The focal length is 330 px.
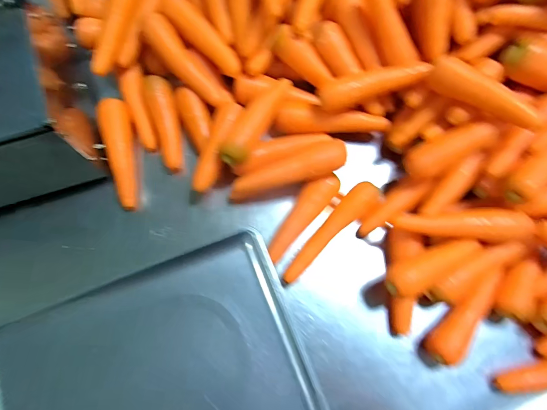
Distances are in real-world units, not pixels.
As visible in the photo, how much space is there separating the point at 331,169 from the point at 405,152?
4.59 inches

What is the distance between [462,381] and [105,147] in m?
0.630

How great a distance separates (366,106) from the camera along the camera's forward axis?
53.4cm

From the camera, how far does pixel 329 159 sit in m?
0.473

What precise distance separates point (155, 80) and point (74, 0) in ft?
0.826

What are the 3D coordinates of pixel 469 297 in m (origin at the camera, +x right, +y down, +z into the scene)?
(0.268, 0.128, 0.449)

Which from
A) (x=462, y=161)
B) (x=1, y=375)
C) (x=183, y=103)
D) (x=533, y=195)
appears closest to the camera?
(x=1, y=375)

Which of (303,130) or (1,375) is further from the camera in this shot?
(303,130)

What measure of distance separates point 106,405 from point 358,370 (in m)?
0.326

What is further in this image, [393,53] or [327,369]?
[393,53]

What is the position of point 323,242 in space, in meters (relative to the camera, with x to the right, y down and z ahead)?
(0.075, 0.057, 0.488)

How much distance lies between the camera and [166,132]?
530 millimetres

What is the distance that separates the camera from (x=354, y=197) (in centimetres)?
49.0

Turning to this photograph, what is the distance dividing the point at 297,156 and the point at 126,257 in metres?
0.296

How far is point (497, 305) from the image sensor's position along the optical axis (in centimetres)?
45.5

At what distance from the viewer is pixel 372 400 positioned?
1.469ft

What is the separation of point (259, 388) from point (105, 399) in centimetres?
16.9

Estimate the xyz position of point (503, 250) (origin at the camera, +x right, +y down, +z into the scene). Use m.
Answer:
(0.319, 0.064, 0.457)

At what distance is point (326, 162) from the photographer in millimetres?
475

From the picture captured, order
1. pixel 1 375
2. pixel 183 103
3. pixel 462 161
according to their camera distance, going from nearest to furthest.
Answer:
1. pixel 1 375
2. pixel 462 161
3. pixel 183 103

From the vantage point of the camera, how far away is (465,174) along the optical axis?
47.1cm

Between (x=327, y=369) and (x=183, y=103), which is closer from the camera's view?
(x=327, y=369)

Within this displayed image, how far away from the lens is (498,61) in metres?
0.501
